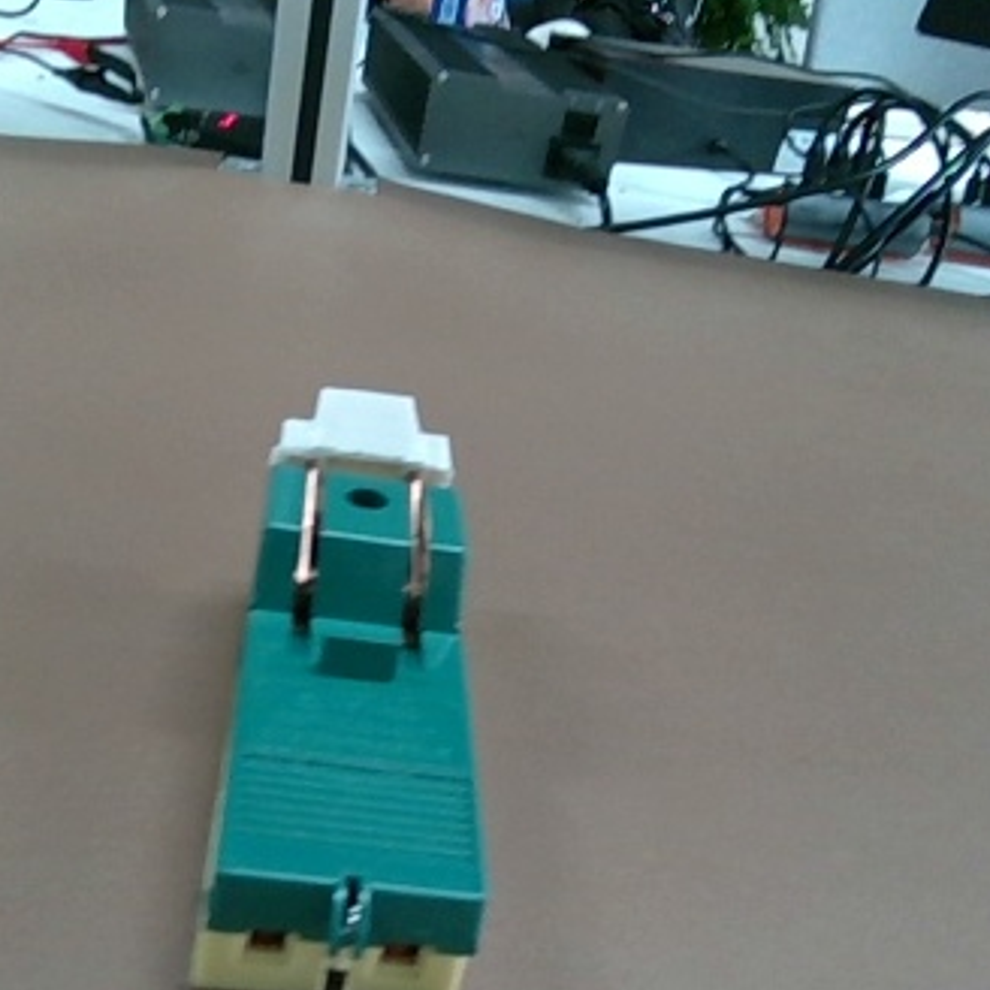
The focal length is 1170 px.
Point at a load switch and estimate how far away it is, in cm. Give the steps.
Pixel: (351, 737)
Endpoints: (237, 682), (472, 719)
Size in pixels = sqrt((472 - 237)^2 + (719 - 682)^2) = 238 px
Physical size: about 4.2 cm
Distance from the camera = focal length * physical size / size in pixels = 1170 * 4.2 / 238 = 20.6 cm
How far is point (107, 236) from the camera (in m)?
0.482
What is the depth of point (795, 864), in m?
0.235
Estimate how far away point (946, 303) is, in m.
0.604
